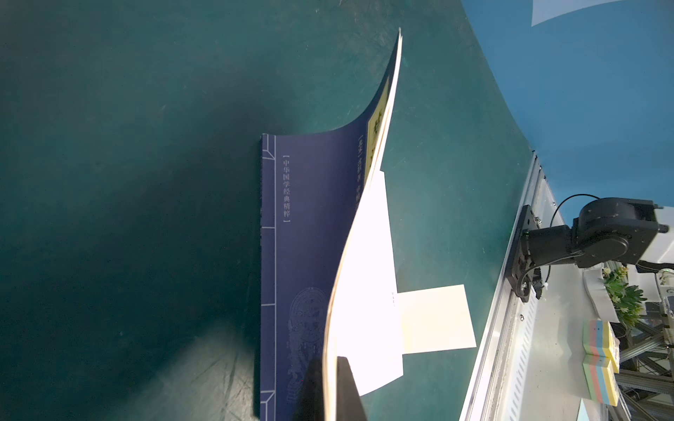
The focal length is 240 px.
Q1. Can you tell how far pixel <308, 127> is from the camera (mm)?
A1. That's 198 mm.

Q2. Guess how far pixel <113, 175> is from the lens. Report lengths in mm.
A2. Somewhere near 123 mm.

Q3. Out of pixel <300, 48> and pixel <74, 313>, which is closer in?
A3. Pixel <74, 313> is closest.

